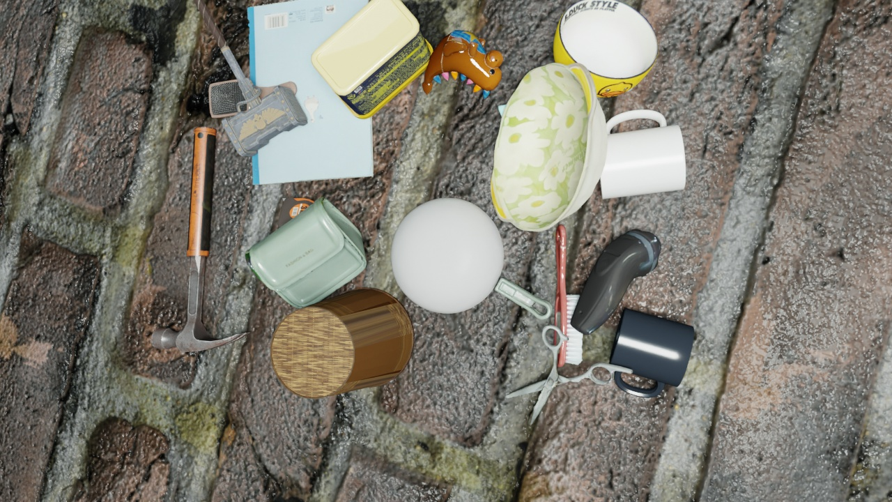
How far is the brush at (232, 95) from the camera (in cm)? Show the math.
Edge pixels: (208, 102), (296, 88)
True size across the view ~ 12.3 cm
Apparent size = sqrt((296 - 208)**2 + (102 - 88)**2) = 89 px
Focal length ~ 640 px
Depth = focal length * true size / apparent size = 640 * 12.3 / 89 = 88.4 cm
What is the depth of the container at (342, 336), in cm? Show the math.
Edge pixels: (271, 342), (413, 342)
True size across the view ~ 17.2 cm
Apparent size = 413 - 271 = 142 px
Depth = focal length * true size / apparent size = 640 * 17.2 / 142 = 77.5 cm
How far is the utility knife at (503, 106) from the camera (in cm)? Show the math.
Edge pixels: (498, 110), (615, 96)
True size across the view ~ 14.6 cm
Apparent size = sqrt((615 - 498)**2 + (110 - 96)**2) = 118 px
Depth = focal length * true size / apparent size = 640 * 14.6 / 118 = 79.2 cm
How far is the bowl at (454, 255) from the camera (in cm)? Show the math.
Edge pixels: (446, 197), (446, 313)
True size across the view ~ 14.6 cm
Apparent size = 313 - 197 = 116 px
Depth = focal length * true size / apparent size = 640 * 14.6 / 116 = 80.6 cm
